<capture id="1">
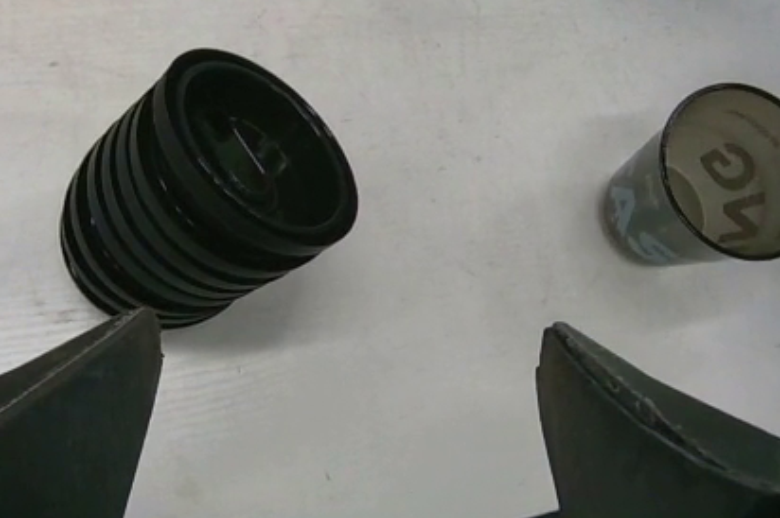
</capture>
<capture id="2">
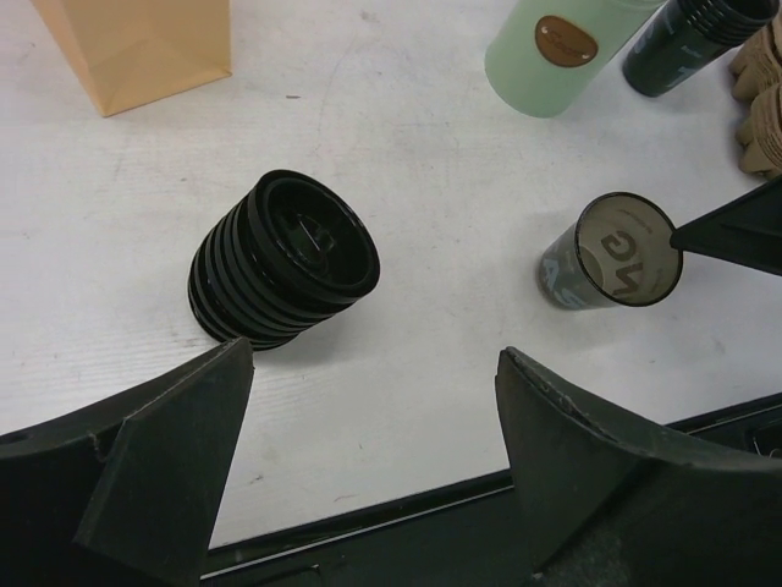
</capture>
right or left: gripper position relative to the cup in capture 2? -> left
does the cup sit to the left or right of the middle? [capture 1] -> right
